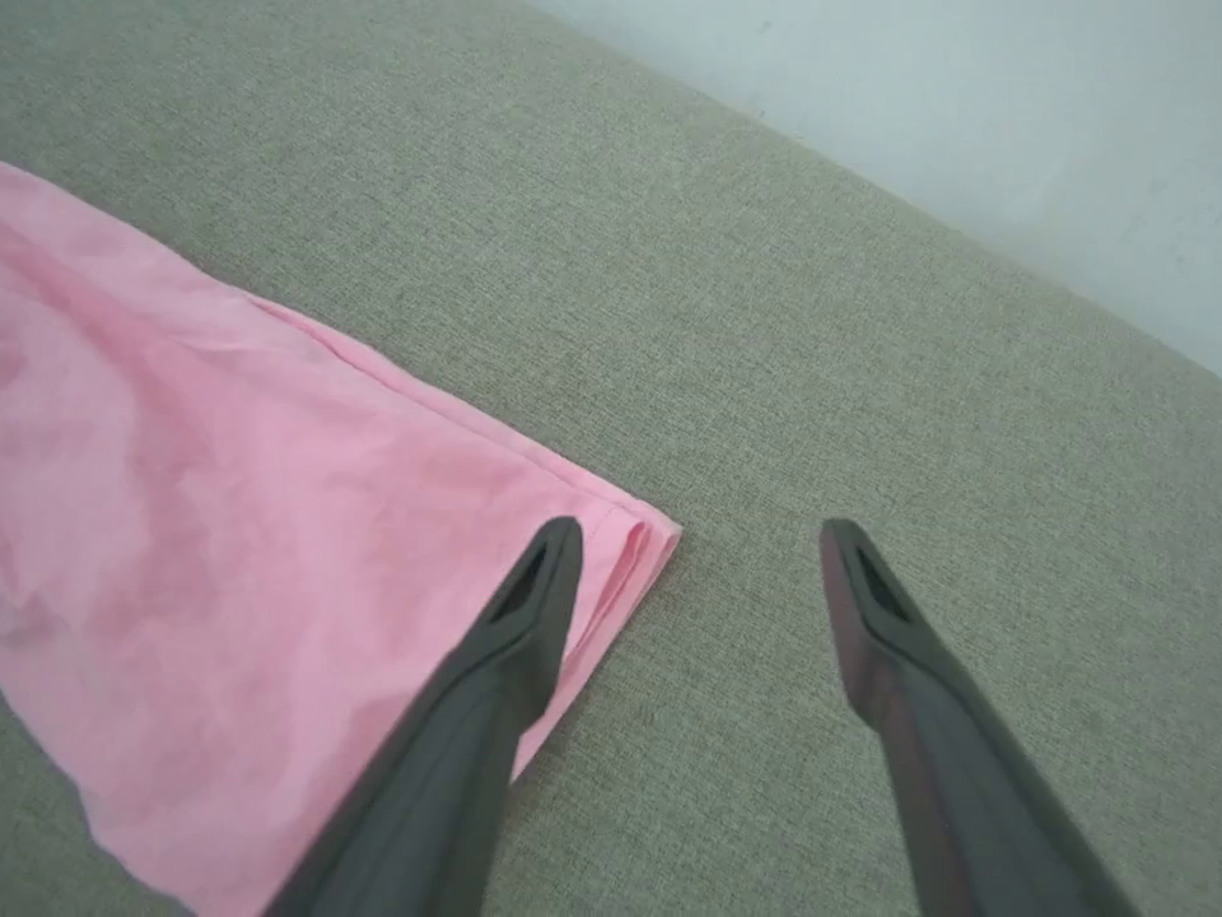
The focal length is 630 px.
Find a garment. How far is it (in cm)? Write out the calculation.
Position in the image: (218, 517)
Endpoints: (47, 752), (294, 313)
Apparent span = √((294 - 47)² + (752 - 313)²) = 504 px
Real span ≈ 15.9 cm
Depth = focal length · real span / apparent span = 630 · 15.9 / 504 = 19.9 cm
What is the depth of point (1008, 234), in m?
0.477
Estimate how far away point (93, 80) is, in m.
0.284
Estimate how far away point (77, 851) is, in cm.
17.8
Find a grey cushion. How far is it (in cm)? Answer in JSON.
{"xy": [405, 161], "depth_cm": 29.8}
